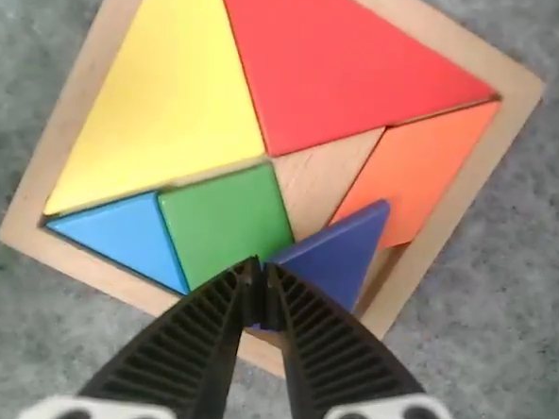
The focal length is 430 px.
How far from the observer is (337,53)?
11.8 cm

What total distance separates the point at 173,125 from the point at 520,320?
0.433 ft

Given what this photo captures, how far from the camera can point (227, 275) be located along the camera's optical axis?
0.112 metres

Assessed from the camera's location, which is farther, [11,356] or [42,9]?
[11,356]

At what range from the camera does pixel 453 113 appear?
12.2 centimetres

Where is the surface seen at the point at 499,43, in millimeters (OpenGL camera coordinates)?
(65, 49, -126)

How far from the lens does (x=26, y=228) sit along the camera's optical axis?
0.128 meters

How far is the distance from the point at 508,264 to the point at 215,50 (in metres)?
0.116

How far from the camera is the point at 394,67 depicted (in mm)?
119

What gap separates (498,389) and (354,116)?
11.1cm

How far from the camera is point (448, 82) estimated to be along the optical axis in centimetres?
12.0

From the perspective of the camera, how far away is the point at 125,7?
0.116m

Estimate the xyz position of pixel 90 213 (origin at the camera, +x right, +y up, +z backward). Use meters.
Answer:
(-0.056, -0.001, -0.128)

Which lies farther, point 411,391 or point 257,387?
point 257,387

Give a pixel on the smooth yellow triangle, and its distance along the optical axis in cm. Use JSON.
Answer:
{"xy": [161, 110], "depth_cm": 12.2}

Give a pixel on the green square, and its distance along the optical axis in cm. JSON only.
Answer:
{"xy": [228, 224], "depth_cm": 12.8}

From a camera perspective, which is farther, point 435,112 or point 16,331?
point 16,331

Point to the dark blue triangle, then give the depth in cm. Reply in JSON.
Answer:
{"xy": [335, 252], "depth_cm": 12.4}

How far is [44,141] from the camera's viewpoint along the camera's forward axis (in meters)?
0.122

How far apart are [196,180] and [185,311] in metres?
0.043
